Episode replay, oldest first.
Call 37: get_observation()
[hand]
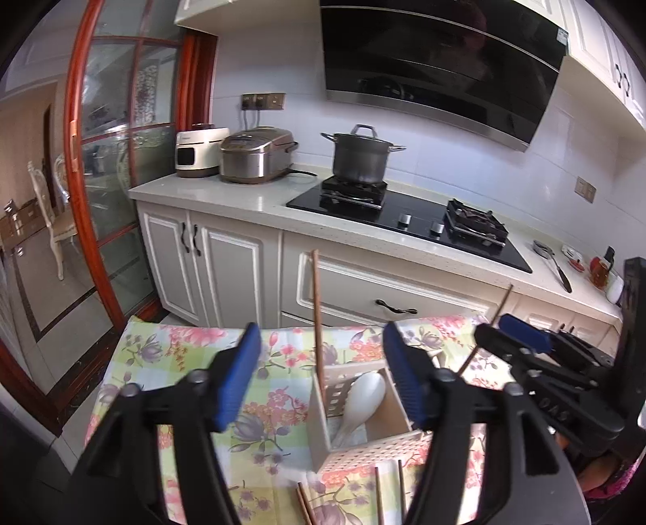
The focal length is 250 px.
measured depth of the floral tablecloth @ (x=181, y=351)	36 centimeters
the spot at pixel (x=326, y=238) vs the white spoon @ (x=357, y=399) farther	the spot at pixel (x=326, y=238)
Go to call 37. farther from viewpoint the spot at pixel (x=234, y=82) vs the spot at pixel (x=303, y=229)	the spot at pixel (x=234, y=82)
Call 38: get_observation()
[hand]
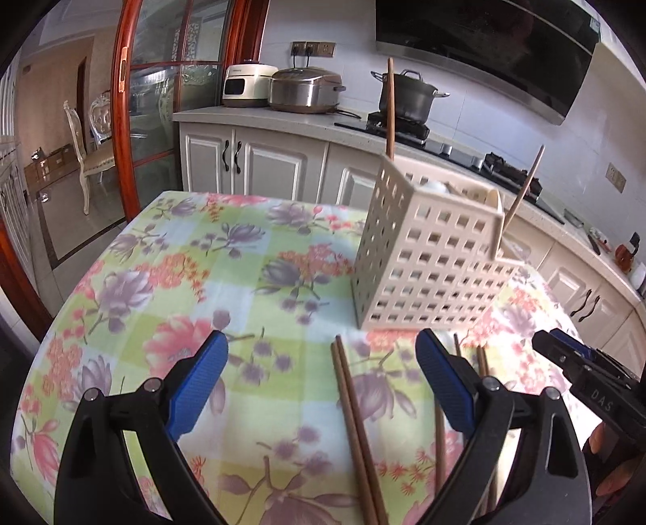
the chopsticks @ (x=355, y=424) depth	16 centimeters
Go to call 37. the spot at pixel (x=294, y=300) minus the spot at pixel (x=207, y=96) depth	-24 centimeters
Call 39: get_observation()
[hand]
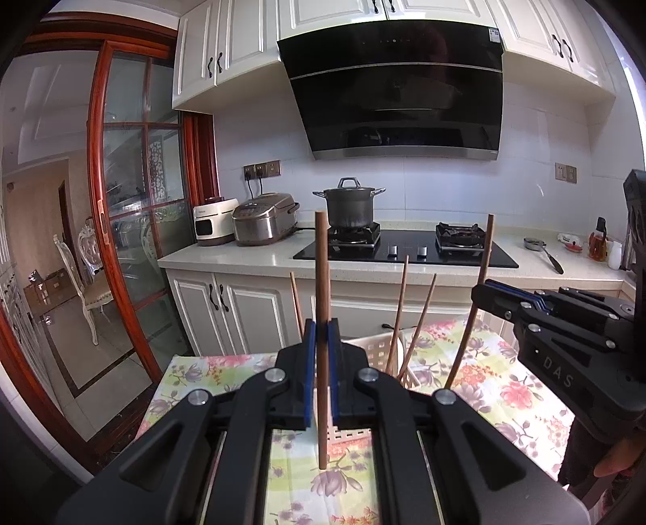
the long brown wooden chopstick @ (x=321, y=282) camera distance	12 centimeters
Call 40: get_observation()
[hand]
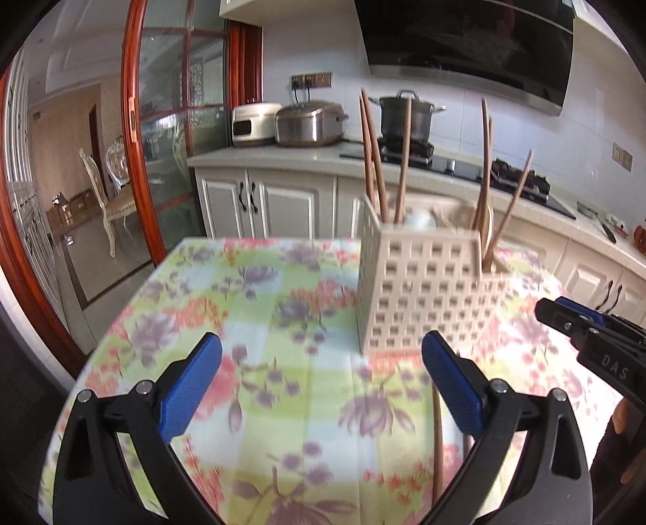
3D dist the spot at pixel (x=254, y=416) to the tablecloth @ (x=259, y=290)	18 centimeters
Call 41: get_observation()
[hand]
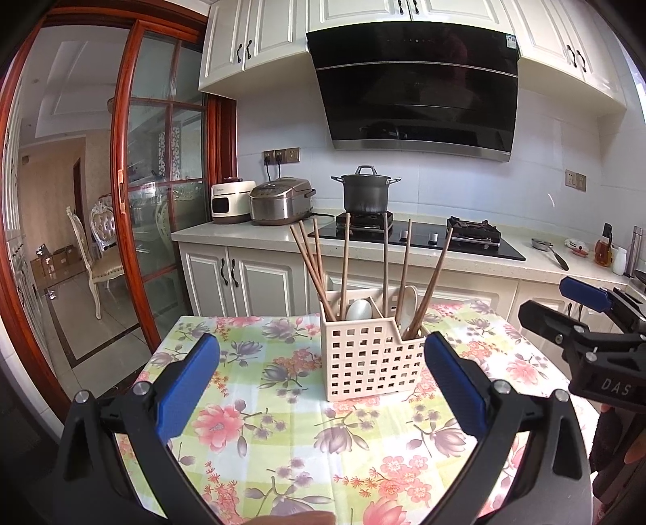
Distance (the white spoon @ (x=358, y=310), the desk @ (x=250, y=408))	22 centimeters
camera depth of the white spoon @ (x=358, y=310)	34 centimeters
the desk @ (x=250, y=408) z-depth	31 centimeters
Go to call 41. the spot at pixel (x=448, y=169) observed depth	108 centimeters
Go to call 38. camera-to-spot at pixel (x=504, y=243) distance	21 centimeters
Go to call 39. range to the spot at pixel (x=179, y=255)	114 centimeters
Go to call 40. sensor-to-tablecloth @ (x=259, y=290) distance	34 centimeters
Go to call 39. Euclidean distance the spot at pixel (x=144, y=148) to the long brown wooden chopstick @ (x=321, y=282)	153 centimeters
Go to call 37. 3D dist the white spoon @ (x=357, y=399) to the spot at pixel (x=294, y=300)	63 centimeters
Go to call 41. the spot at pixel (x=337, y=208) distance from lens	138 centimeters
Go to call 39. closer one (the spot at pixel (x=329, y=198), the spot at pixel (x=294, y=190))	the spot at pixel (x=329, y=198)
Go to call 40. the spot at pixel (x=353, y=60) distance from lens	94 centimeters
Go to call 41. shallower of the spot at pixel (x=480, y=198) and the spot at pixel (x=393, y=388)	the spot at pixel (x=393, y=388)
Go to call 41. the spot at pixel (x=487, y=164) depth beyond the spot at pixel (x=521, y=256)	33 centimeters
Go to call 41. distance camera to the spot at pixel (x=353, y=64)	80 centimeters
